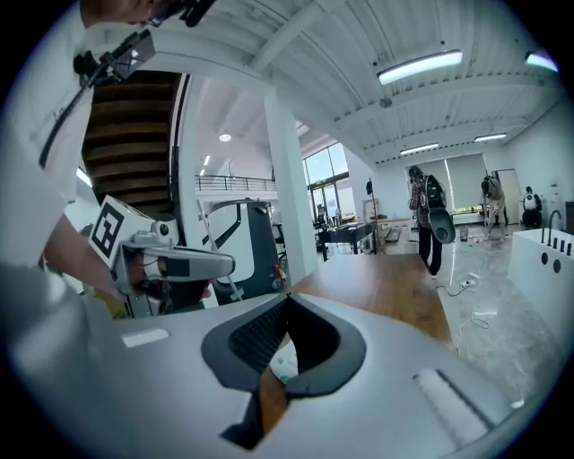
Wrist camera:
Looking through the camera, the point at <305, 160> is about 7.57 m away.
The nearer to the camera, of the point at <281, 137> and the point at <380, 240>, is the point at <281, 137>.
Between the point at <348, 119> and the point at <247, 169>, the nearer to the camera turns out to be the point at <348, 119>.
